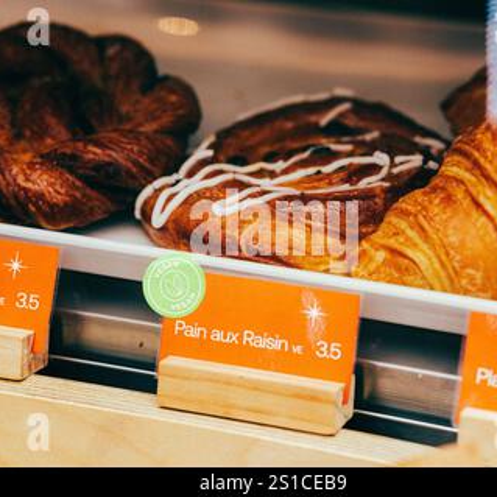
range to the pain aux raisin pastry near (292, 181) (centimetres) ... 53
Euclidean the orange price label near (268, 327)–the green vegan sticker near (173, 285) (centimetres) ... 4
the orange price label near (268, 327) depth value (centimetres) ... 45
